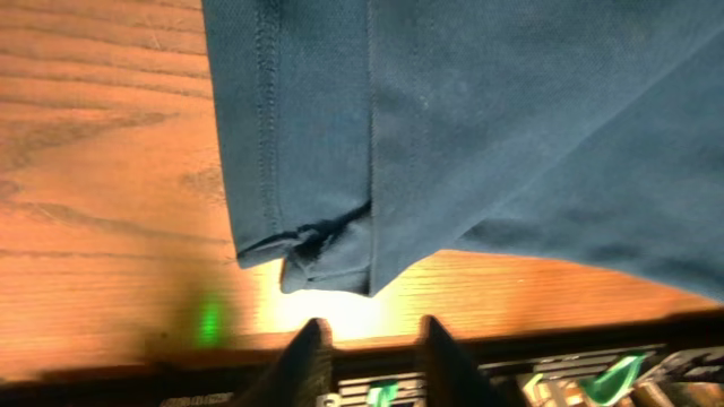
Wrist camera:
How far from the point at [373, 119] is the point at [681, 154]? Report lengths in millimetres.
169
At what distance from the camera does the point at [475, 157] appear? Report lengths in millimetres.
166
depth check: the point at [84, 352] vs the point at [373, 119], which is farther
point at [84, 352]
